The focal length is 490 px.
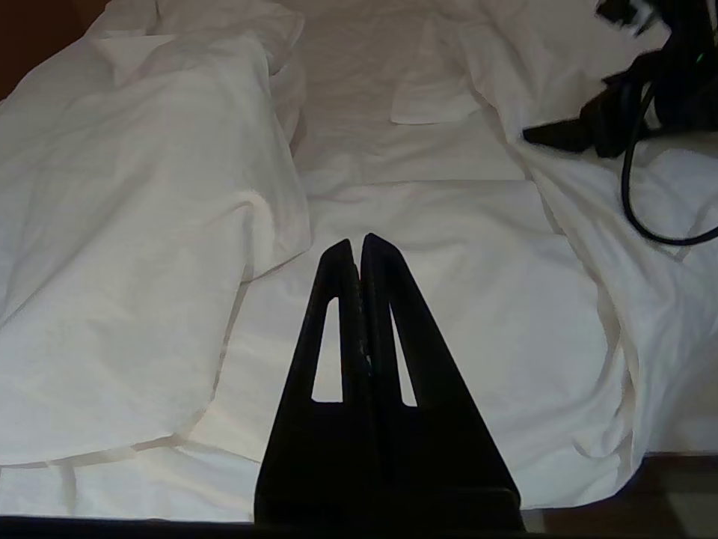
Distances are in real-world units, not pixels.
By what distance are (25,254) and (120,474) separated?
186 millimetres

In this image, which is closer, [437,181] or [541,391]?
[541,391]

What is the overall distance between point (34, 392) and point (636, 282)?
1.489 ft

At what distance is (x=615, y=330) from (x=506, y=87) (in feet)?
0.956

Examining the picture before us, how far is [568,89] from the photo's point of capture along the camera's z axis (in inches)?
19.20

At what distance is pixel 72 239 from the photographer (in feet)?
1.122

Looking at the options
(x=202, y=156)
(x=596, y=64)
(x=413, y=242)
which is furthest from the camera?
(x=596, y=64)

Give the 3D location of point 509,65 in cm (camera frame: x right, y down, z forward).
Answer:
(16.3, -22.2, 54.9)

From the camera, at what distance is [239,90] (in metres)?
0.352

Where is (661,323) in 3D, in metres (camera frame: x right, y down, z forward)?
(0.221, 0.040, 0.377)

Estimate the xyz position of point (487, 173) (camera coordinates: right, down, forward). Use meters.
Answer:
(0.120, -0.091, 0.476)

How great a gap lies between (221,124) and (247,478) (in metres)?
0.258

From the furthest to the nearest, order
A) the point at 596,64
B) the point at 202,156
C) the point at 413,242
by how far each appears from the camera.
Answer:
the point at 596,64 → the point at 413,242 → the point at 202,156

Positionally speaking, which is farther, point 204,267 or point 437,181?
point 437,181

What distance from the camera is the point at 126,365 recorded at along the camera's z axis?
346 mm

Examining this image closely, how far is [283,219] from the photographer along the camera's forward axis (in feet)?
1.264

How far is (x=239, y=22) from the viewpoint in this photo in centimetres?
50.2

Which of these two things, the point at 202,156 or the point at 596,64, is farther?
the point at 596,64

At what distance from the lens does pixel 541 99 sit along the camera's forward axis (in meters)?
0.486

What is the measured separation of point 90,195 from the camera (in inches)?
13.67

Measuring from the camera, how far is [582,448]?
0.356m

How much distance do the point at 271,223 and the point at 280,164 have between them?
0.153 ft

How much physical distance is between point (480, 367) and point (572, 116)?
254mm
